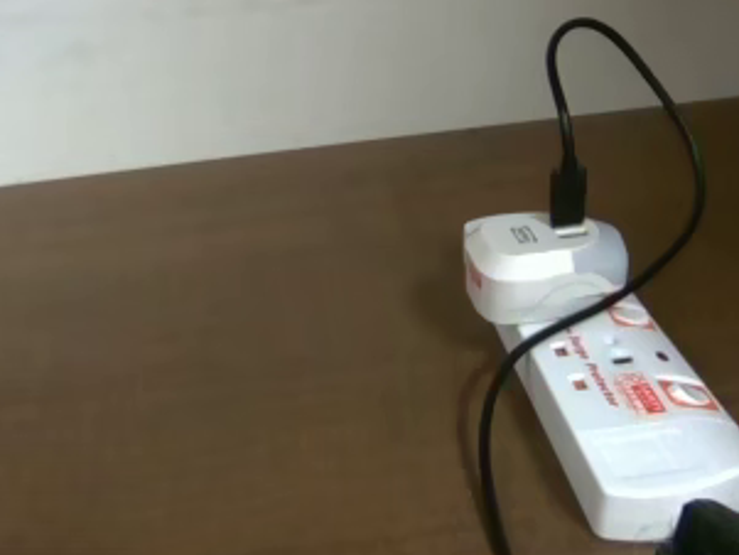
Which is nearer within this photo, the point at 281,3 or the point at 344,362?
the point at 344,362

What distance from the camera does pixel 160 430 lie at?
357mm

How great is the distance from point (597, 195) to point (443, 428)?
24.1 centimetres

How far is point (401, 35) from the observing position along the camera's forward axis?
1.913 feet

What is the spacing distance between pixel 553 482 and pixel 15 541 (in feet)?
0.699

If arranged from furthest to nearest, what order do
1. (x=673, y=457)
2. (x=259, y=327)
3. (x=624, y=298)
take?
1. (x=259, y=327)
2. (x=624, y=298)
3. (x=673, y=457)

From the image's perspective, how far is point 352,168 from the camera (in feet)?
1.910

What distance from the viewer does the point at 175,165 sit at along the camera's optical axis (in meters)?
0.605

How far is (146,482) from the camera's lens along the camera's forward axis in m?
0.331

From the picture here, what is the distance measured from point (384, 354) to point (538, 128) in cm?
29.9

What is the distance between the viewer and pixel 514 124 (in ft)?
2.070

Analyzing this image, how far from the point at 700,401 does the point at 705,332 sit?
0.277 ft

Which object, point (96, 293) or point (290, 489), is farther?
point (96, 293)

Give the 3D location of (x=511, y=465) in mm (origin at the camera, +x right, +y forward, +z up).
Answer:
(57, 334, -76)

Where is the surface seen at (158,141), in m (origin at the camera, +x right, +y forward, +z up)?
(-0.162, 0.594, 0.104)

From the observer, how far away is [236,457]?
34.1 centimetres

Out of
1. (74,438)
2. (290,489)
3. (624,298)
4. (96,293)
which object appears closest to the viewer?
(290,489)

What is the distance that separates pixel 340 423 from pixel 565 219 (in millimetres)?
138

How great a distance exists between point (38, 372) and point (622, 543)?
0.280 meters

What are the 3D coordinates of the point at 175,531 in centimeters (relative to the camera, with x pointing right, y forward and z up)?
(-7.6, 30.9, -9.9)

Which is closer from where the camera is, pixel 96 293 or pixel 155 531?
pixel 155 531

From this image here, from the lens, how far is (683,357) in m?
0.355

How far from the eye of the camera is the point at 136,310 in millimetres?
439
